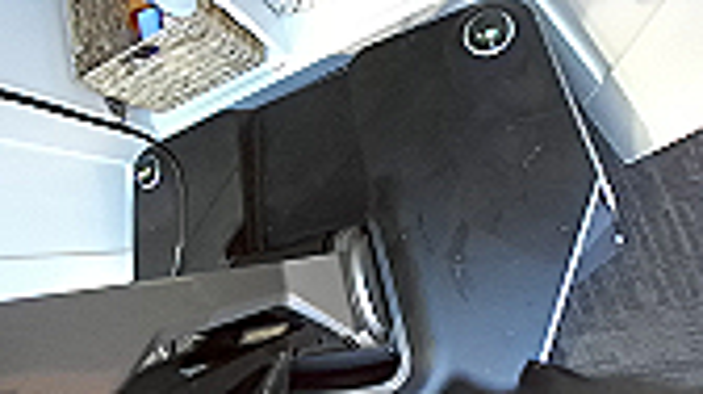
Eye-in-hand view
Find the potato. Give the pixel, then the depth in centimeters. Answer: not found
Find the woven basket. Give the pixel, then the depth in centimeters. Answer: <169, 52>, 65.8 cm
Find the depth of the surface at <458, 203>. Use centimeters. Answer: 40.4 cm
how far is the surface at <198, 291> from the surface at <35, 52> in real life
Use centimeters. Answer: 76.1 cm
